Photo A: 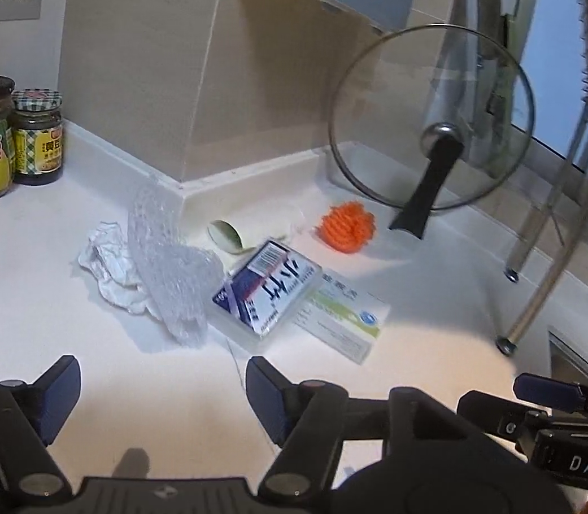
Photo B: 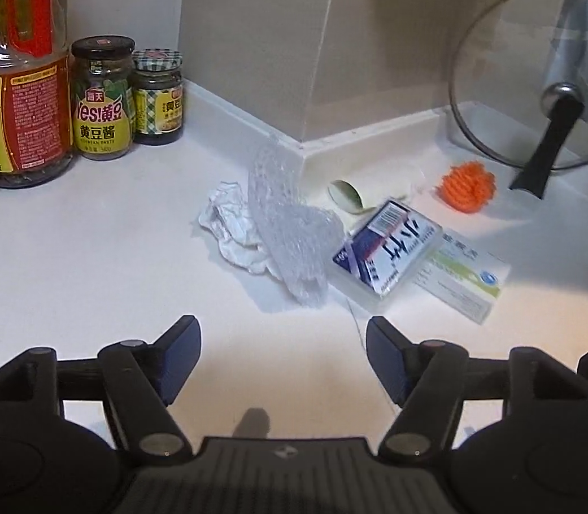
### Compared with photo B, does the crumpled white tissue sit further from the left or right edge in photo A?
right

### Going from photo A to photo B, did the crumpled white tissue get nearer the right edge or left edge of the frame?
right edge

